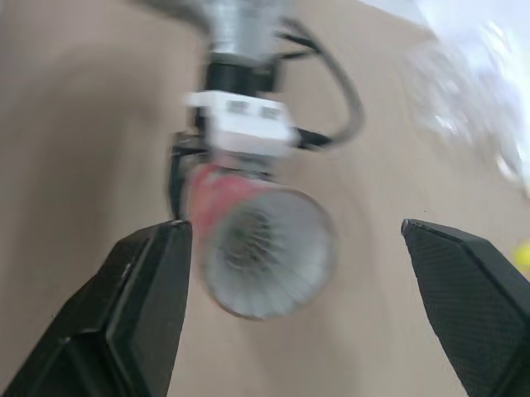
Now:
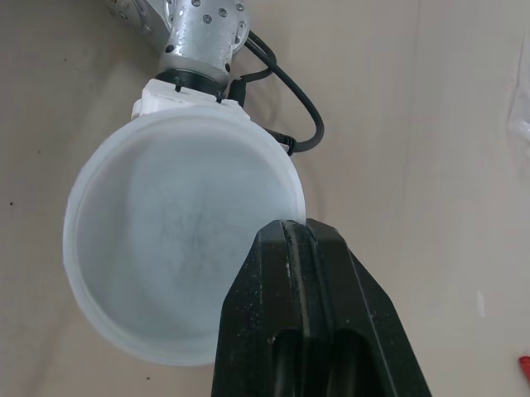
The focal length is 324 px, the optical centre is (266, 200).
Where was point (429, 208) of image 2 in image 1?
[387, 196]
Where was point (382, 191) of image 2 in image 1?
[347, 193]
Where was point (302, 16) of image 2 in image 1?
hidden
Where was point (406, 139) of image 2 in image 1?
[348, 150]
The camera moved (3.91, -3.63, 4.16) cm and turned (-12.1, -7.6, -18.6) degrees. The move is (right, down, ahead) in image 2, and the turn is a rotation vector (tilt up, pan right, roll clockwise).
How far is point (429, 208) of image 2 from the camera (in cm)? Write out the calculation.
Match in image 1: (387, 196)
Lens distortion: small
Without the rotation = (387, 196) rotated by (12.1, 7.6, 18.6) degrees = (446, 175)
Shift in y = 175 − 208 = -33 px
Pixels from centre = 175 − 200 = -25 px
Depth = (focal length × move down − pixels from centre × move ahead) ÷ shift = (324 × (-3.63) − (-25) × 4.16) ÷ (-33) = (-1176.12 − (-104)) ÷ (-33) = -1072.12 ÷ (-33) = 32.5 cm
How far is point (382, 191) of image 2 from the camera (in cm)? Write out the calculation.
Match in image 1: (347, 193)
Lens distortion: small
Without the rotation = (347, 193) rotated by (12.1, 7.6, 18.6) degrees = (405, 158)
Shift in y = 158 − 191 = -33 px
Pixels from centre = 158 − 200 = -42 px
Depth = (focal length × move down − pixels from centre × move ahead) ÷ shift = (324 × (-3.63) − (-42) × 4.16) ÷ (-33) = (-1176.12 − (-174.72)) ÷ (-33) = -1001.4 ÷ (-33) = 30.3 cm
